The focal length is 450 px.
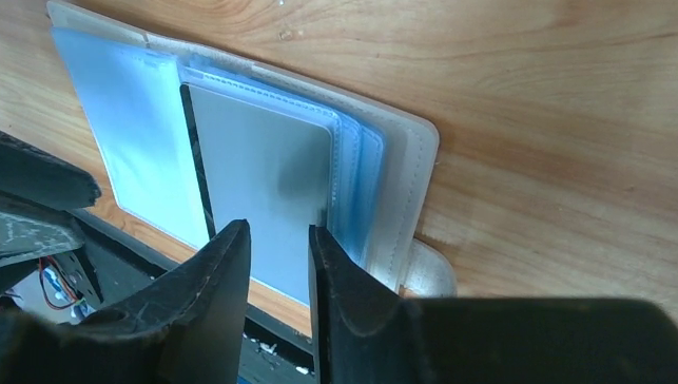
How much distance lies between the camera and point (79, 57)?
0.531 feet

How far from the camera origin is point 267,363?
0.26m

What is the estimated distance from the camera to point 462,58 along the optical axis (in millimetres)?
101

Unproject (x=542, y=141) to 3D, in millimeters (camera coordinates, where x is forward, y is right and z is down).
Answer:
(103, 44, -11)

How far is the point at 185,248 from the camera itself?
234 mm

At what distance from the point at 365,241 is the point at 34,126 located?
0.23m

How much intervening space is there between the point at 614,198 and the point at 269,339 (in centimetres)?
19.2

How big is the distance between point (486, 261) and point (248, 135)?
80 mm

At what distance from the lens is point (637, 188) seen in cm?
9.8

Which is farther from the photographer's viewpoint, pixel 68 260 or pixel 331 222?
pixel 68 260

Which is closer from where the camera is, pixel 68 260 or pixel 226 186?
pixel 226 186

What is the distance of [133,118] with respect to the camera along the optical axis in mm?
169

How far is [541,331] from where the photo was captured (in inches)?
1.35

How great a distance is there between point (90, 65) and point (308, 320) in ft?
0.46

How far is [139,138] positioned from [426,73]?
0.397 feet

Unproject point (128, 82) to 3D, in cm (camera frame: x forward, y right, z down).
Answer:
(15.7, -7.7, -4.0)

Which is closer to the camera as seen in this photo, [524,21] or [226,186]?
[524,21]

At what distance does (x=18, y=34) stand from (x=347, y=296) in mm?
219

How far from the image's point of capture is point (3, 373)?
0.03 m

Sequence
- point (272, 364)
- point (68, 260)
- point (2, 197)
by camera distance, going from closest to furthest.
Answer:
point (2, 197) < point (272, 364) < point (68, 260)

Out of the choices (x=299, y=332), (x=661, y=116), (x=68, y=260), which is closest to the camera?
(x=661, y=116)

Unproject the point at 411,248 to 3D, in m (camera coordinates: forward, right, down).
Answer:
(0.138, 0.021, 0.017)

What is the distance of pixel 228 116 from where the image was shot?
0.14 metres
